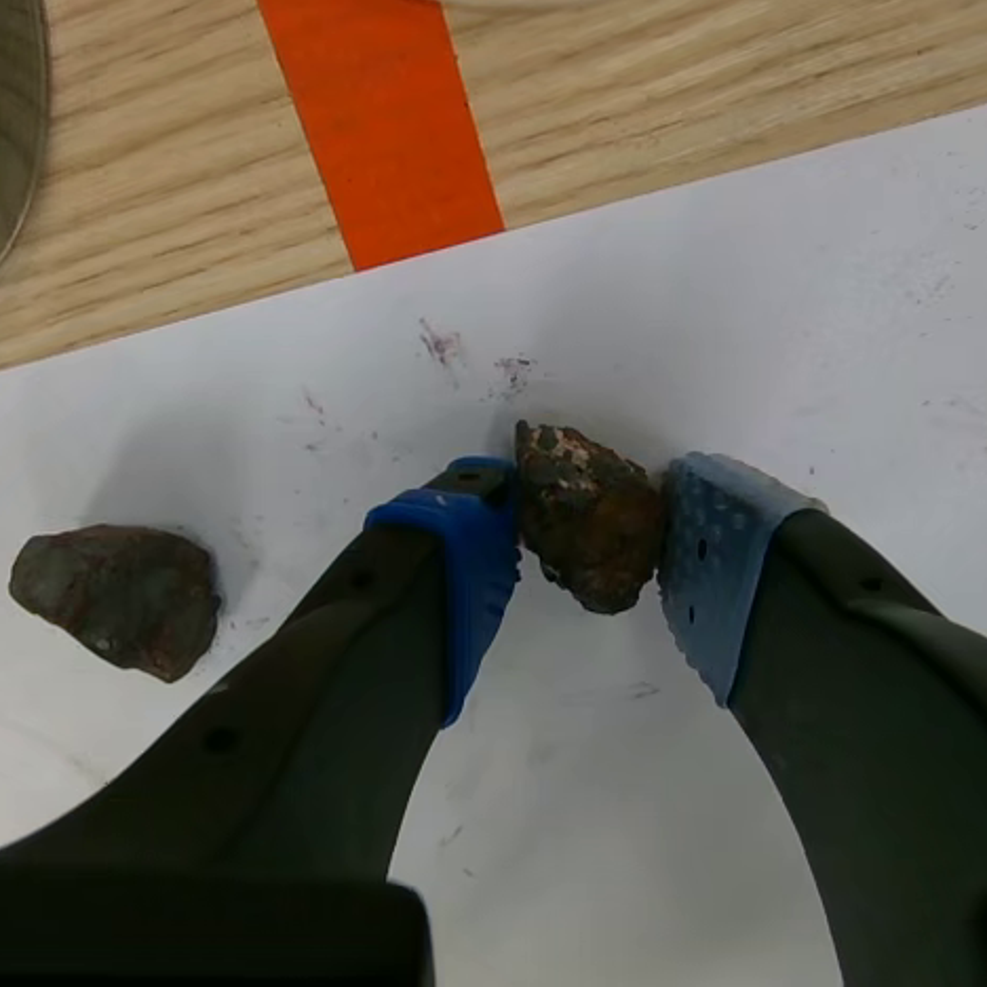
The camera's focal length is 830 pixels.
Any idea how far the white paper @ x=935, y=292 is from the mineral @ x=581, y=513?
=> Approximately 5.2 cm
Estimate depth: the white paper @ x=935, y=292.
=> Approximately 10.3 cm
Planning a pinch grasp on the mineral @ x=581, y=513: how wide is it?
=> Approximately 2.0 cm
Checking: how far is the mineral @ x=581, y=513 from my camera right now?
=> Approximately 10.7 cm
